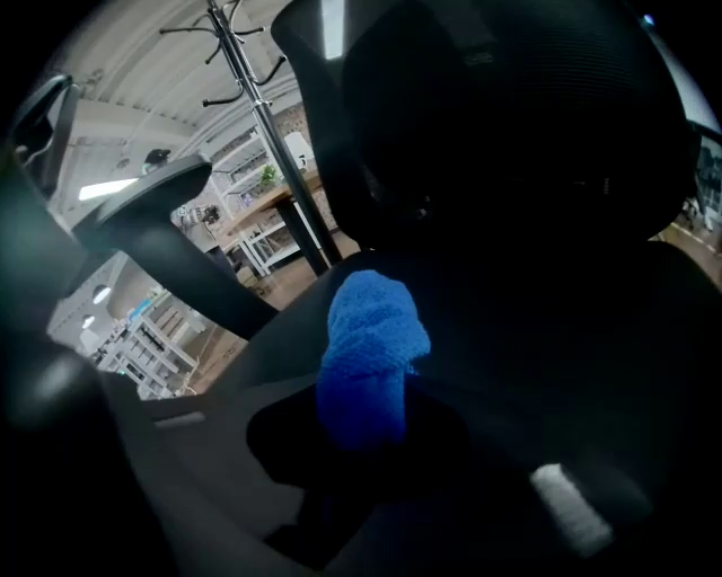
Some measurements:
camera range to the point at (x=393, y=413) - 6 cm
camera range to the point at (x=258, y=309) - 21 cm
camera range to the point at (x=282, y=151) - 36 cm
